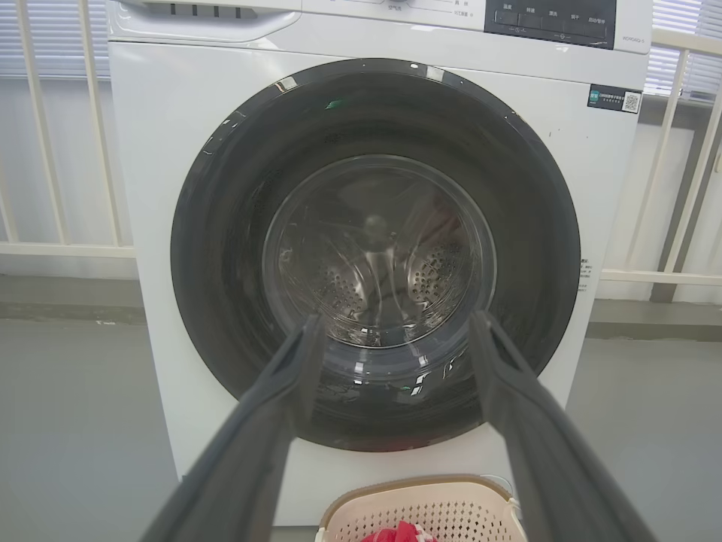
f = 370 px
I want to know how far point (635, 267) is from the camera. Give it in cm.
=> 139.5 centimetres.
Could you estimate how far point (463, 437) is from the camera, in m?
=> That's 0.538 metres.
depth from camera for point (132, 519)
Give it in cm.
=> The depth is 64.1 centimetres.
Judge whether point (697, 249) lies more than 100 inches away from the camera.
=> no
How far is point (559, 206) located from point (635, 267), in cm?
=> ~135.9 centimetres
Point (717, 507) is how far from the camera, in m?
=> It's about 0.618 metres away.
